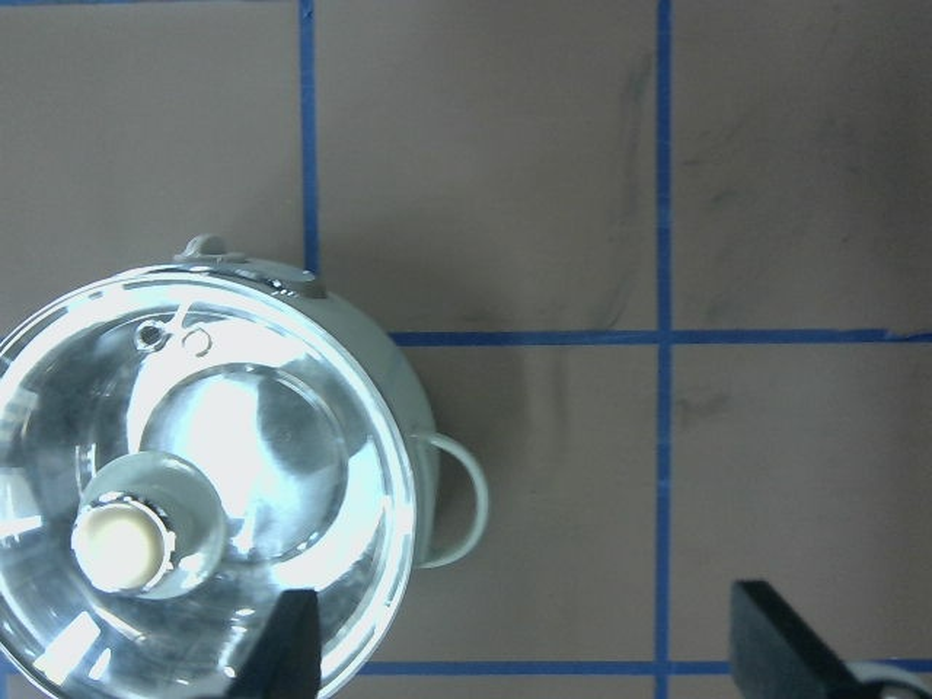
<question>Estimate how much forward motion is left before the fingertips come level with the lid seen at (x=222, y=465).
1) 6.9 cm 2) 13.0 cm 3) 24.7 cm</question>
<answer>3)</answer>
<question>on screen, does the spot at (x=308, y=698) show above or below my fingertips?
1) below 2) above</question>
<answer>1)</answer>
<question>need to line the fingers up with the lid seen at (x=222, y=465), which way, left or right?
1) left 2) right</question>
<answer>1)</answer>
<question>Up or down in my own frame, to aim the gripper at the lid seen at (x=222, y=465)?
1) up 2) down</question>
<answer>2)</answer>
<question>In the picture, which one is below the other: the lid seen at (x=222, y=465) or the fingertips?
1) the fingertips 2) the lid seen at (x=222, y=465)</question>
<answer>1)</answer>
